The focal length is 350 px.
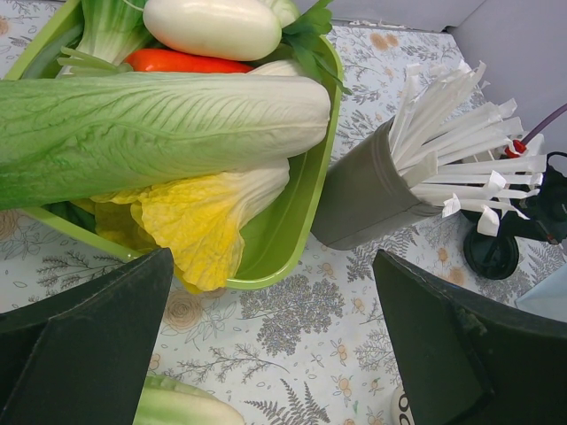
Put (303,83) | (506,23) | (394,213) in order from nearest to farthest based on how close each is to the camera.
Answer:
1. (303,83)
2. (394,213)
3. (506,23)

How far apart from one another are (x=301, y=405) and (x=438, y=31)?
812mm

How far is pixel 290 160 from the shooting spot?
42.0 cm

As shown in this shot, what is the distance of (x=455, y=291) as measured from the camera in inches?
3.86

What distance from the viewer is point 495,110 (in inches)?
12.70

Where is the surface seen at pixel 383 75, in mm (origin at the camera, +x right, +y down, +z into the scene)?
(187, -245, 605)

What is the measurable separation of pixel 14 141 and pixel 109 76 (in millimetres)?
70

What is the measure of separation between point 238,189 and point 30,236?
0.625 ft

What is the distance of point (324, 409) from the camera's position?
1.200 ft

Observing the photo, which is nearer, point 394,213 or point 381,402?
point 394,213

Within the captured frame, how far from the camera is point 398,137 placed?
0.291 metres

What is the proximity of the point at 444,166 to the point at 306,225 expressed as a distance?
6.02 inches

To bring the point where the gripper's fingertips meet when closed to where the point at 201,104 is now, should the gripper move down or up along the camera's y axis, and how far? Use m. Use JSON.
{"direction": "up", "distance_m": 0.096}

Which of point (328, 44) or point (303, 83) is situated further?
point (328, 44)

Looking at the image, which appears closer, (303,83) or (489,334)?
(489,334)

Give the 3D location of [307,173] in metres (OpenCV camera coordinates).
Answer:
(0.035, -0.047, 0.386)

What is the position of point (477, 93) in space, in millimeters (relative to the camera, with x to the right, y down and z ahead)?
(426, -260, 730)

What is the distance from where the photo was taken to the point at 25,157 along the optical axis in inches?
7.65

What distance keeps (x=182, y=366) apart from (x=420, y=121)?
319 millimetres

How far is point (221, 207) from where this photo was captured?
0.894 ft

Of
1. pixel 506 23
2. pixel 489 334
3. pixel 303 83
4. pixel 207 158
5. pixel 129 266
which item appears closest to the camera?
pixel 489 334

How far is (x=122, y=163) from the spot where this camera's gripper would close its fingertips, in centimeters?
13.5

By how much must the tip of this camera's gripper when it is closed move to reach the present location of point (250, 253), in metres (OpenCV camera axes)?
(-0.027, 0.023, 0.229)

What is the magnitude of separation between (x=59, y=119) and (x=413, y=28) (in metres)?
0.753

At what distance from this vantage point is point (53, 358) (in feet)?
0.236

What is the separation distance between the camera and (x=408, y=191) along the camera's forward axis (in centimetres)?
30.1

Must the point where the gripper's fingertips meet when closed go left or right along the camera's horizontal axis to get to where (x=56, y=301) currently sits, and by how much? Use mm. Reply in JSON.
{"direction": "left", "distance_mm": 55}
